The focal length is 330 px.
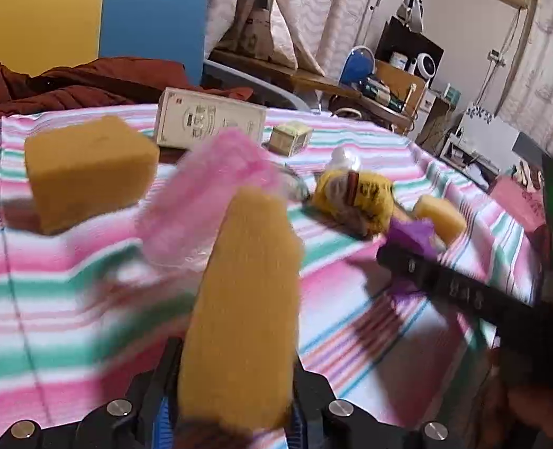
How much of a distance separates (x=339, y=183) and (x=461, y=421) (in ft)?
0.649

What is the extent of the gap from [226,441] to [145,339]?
5.9 centimetres

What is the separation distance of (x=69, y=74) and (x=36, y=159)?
41.3 centimetres

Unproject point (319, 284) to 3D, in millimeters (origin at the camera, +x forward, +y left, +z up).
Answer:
(202, -28, -37)

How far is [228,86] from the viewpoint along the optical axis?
97.9 centimetres

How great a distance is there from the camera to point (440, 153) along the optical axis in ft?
8.605

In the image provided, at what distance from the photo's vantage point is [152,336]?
0.134m

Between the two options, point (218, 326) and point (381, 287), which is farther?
point (381, 287)

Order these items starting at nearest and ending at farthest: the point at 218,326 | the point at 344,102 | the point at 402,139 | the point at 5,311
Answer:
the point at 218,326
the point at 5,311
the point at 402,139
the point at 344,102

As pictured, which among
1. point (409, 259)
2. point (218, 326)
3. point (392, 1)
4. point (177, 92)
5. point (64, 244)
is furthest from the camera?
point (392, 1)

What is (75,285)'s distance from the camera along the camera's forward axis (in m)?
0.144

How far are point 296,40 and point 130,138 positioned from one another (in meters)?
1.365

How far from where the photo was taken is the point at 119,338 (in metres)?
0.128

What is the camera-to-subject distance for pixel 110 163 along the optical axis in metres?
0.169

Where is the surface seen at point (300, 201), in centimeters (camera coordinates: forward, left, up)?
(29.3, -2.2, 2.1)

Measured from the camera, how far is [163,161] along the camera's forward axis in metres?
0.275

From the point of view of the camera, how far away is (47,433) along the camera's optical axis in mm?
54

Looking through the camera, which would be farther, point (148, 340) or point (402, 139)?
point (402, 139)

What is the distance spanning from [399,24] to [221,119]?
2.455 meters

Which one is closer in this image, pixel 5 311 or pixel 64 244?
pixel 5 311

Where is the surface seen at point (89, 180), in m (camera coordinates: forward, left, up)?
(0.165, 0.106, 0.028)

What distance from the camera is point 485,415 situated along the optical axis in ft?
0.446

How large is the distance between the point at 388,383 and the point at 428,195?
25.4 cm
